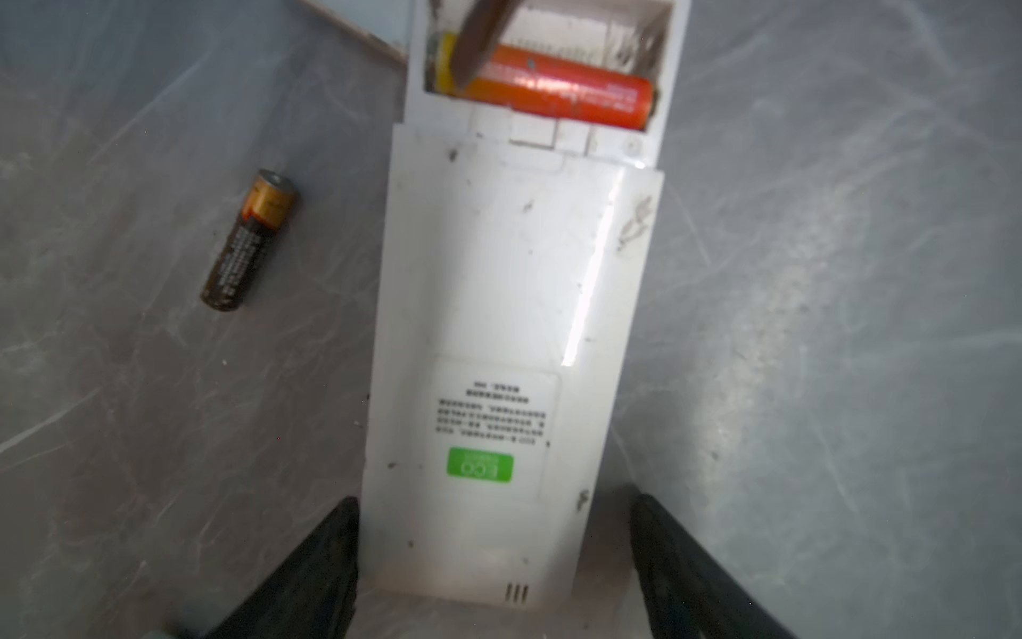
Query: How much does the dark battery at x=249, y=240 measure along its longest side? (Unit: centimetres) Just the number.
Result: 4.5
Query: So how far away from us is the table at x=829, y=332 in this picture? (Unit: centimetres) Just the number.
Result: 8.0
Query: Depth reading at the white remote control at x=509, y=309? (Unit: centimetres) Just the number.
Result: 7.5
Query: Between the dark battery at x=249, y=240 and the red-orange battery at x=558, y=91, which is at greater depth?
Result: dark battery
